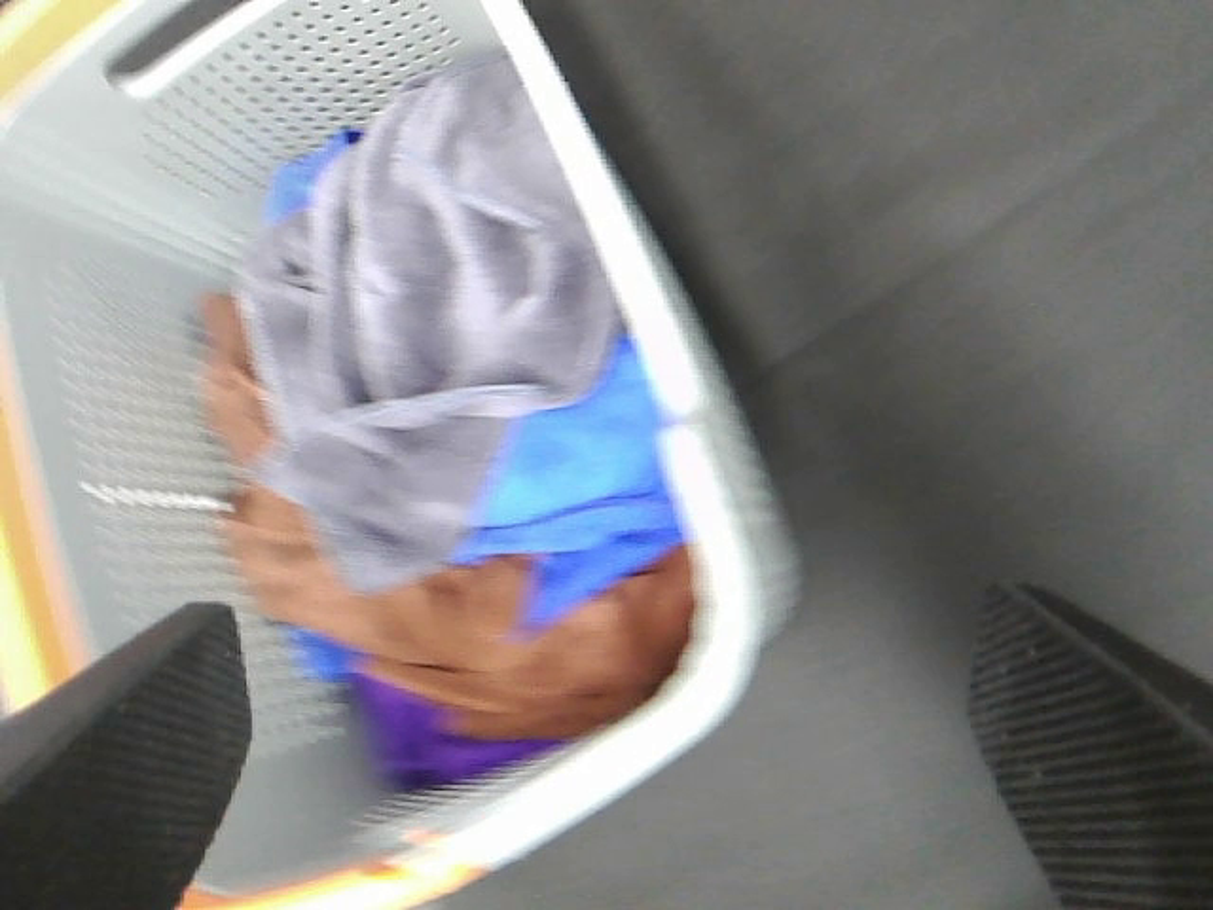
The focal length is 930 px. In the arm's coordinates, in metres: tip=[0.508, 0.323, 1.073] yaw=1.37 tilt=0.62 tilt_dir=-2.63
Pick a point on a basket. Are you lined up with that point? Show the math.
Basket: at (730, 550)
Spot straight below the gripper: (900, 551)
Offset right in the picture ≈ -0.024 m
Offset up in the picture ≈ 0.007 m
Picture right, in the arm's axes = (cos(yaw), sin(yaw)) = (cos(1.37), sin(1.37)) = (0.199, 0.980)
Picture up, in the arm's axes = (-sin(yaw), cos(yaw)) = (-0.980, 0.199)
Move = offset right · picture right + offset up · picture up = -0.024 · (0.199, 0.980) + 0.007 · (-0.980, 0.199) = (-0.012, -0.022) m
Goal = tip + move = (0.508, 0.323) + (-0.012, -0.022) = (0.496, 0.301) m
Distance to move = √((-0.012)² + (-0.022)²) = 0.025 m
Lined up (within 0.02 m)? 0.025 ≥ 0.02, so no
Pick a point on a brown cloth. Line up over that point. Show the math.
Brown cloth: at (495, 647)
Spot straight below the gripper: (900, 551)
Offset right in the picture ≈ -0.163 m
Offset up in the picture ≈ -0.044 m
Picture right, in the arm's axes = (cos(yaw), sin(yaw)) = (cos(1.37), sin(1.37)) = (0.199, 0.980)
Picture up, in the arm's axes = (-sin(yaw), cos(yaw)) = (-0.980, 0.199)
Move = offset right · picture right + offset up · picture up = -0.163 · (0.199, 0.980) + (-0.044) · (-0.980, 0.199) = (0.011, -0.168) m
Goal = tip + move = (0.508, 0.323) + (0.011, -0.168) = (0.519, 0.155) m
Distance to move = √(0.011² + (-0.168)²) = 0.168 m
Already lined up (within 0.02 m)? 0.168 ≥ 0.02, so no
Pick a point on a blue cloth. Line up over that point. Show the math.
Blue cloth: at (579, 465)
Spot straight below the gripper: (900, 551)
Offset right in the picture ≈ -0.133 m
Offset up in the picture ≈ 0.037 m
Picture right, in the arm's axes = (cos(yaw), sin(yaw)) = (cos(1.37), sin(1.37)) = (0.199, 0.980)
Picture up, in the arm's axes = (-sin(yaw), cos(yaw)) = (-0.980, 0.199)
Move = offset right · picture right + offset up · picture up = -0.133 · (0.199, 0.980) + 0.037 · (-0.980, 0.199) = (-0.063, -0.123) m
Goal = tip + move = (0.508, 0.323) + (-0.063, -0.123) = (0.445, 0.200) m
Distance to move = √((-0.063)² + (-0.123)²) = 0.138 m
Already lined up (within 0.02 m)? 0.138 ≥ 0.02, so no
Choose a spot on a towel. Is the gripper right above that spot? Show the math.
Towel: at (408, 323)
Spot straight below the gripper: (900, 551)
Offset right in the picture ≈ -0.215 m
Offset up in the picture ≈ 0.105 m
Picture right, in the arm's axes = (cos(yaw), sin(yaw)) = (cos(1.37), sin(1.37)) = (0.199, 0.980)
Picture up, in the arm's axes = (-sin(yaw), cos(yaw)) = (-0.980, 0.199)
Move = offset right · picture right + offset up · picture up = -0.215 · (0.199, 0.980) + 0.105 · (-0.980, 0.199) = (-0.146, -0.190) m
Goal = tip + move = (0.508, 0.323) + (-0.146, -0.190) = (0.362, 0.133) m
Distance to move = √((-0.146)² + (-0.190)²) = 0.240 m
Lined up (within 0.02 m)? 0.240 ≥ 0.02, so no
